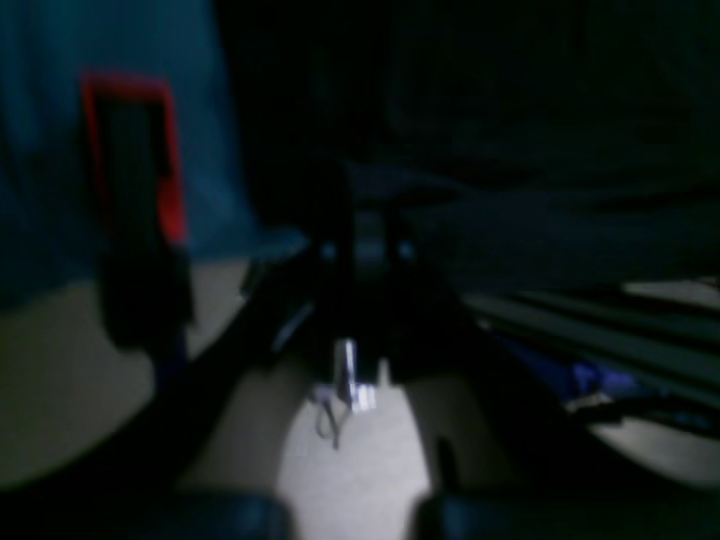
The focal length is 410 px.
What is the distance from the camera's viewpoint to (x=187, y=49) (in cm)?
16.1

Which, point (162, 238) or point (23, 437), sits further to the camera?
point (23, 437)

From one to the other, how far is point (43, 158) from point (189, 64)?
6.3cm

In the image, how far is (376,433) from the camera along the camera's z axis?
1.08m

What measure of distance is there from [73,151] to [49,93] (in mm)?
20

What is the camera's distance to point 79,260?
0.15 m

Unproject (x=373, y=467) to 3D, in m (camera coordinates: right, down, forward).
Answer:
(0.035, 0.536, 1.095)

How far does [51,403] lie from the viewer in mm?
818

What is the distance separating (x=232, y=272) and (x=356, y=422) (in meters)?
0.50

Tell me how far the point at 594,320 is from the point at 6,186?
1.333 ft

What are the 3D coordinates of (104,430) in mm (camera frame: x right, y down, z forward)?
(-539, 339, 855)

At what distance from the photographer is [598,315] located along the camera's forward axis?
0.36m

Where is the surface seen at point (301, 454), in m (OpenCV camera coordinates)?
(-0.145, 0.457, 1.000)

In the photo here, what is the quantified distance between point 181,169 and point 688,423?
1.320 feet

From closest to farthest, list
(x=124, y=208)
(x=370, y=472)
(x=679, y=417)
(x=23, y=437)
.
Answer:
1. (x=124, y=208)
2. (x=679, y=417)
3. (x=23, y=437)
4. (x=370, y=472)

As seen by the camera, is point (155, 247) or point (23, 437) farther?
point (23, 437)

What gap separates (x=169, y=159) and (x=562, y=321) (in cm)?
36.6

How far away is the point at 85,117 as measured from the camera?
0.14 meters

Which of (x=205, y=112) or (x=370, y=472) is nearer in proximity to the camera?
(x=205, y=112)

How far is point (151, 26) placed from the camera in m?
0.15

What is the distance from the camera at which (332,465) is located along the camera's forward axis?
1.04 metres

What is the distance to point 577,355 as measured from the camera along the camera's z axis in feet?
1.25

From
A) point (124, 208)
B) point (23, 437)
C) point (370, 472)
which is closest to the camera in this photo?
point (124, 208)
